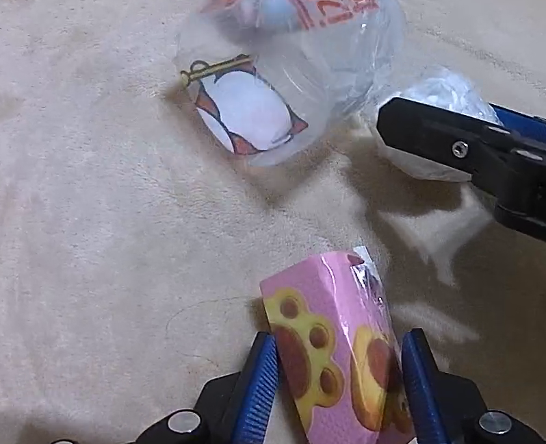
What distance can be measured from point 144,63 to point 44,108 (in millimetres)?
47

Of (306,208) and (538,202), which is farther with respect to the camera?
(306,208)

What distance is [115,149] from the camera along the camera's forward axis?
0.149m

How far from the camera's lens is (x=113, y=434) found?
0.352 ft

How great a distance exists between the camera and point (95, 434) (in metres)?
0.105

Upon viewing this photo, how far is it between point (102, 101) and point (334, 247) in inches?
4.30

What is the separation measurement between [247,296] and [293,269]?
27 millimetres

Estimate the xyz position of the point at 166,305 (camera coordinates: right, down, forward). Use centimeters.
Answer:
(-3.4, 2.6, 13.0)

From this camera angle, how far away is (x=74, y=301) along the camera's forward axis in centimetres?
12.2

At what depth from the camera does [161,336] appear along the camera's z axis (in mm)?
125

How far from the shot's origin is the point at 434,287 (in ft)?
0.543

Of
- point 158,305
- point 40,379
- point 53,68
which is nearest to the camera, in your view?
point 40,379

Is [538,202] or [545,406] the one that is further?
[545,406]

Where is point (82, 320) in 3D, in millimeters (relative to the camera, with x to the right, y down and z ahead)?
(-60, 29, 120)

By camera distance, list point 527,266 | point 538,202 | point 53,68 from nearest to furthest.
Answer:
1. point 538,202
2. point 53,68
3. point 527,266

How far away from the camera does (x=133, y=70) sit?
0.166 metres

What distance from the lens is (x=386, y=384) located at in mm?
106

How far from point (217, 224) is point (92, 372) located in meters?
0.066

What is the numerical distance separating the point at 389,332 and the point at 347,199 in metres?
0.068

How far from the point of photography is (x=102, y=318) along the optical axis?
0.122 m

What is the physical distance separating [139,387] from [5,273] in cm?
5.7

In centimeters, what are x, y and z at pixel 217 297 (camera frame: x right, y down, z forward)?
(-1.9, 2.4, 13.7)
